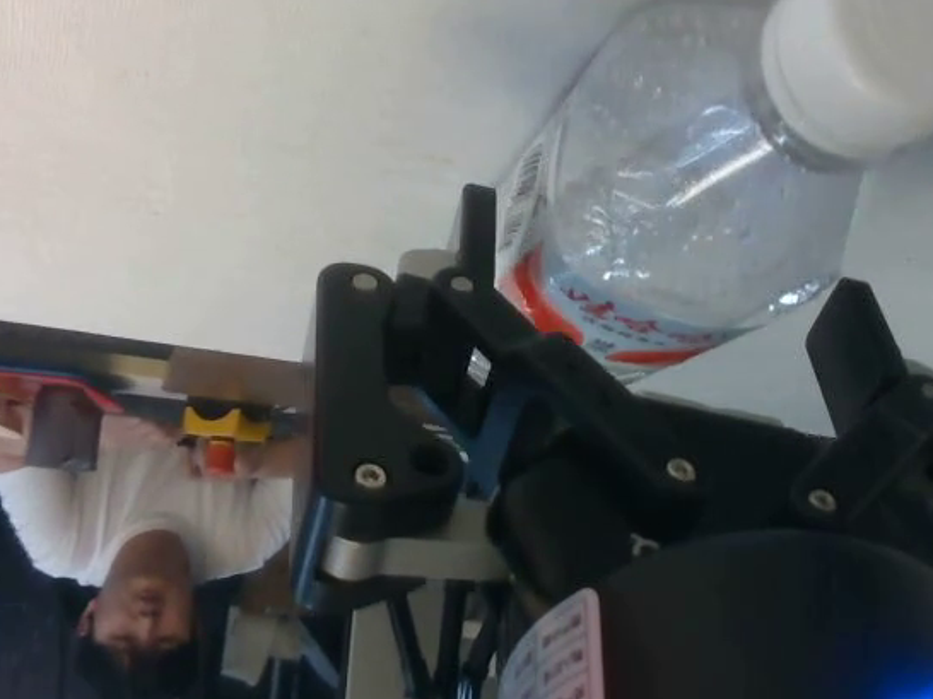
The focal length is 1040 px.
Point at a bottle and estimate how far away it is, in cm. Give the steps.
Position in the image: (677, 211)
Opposite edges: (611, 35), (850, 220)
Size in pixels = sqrt((850 - 611)^2 + (220 - 35)^2) = 302 px
Real size ≈ 6.1 cm
Distance = focal length * real size / size in pixels = 1040 * 6.1 / 302 = 21.0 cm
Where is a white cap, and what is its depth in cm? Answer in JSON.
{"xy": [879, 48], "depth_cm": 15.0}
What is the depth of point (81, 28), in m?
0.24
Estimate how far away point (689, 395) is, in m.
0.69
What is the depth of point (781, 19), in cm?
16.0
